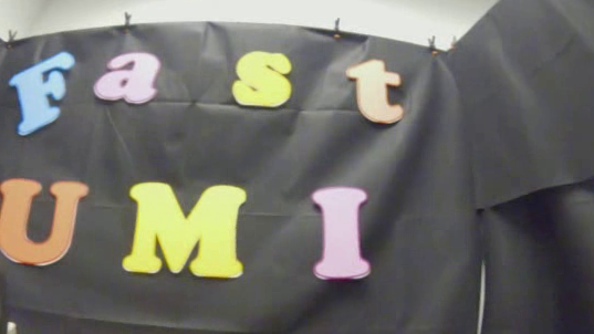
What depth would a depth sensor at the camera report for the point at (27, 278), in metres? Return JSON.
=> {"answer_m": 0.74}
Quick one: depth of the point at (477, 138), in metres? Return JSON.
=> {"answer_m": 1.16}
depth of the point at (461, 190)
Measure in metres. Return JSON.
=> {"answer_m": 1.11}
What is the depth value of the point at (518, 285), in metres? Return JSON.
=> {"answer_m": 0.83}
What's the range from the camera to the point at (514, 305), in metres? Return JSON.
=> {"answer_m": 0.81}
